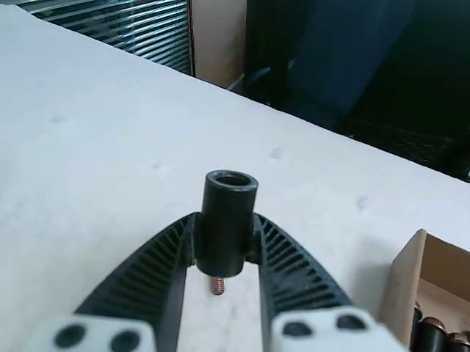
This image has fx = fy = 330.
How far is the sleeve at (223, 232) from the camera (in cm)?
12.6
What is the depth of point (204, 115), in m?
0.478
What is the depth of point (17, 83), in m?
0.465
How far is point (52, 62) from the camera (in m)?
0.525
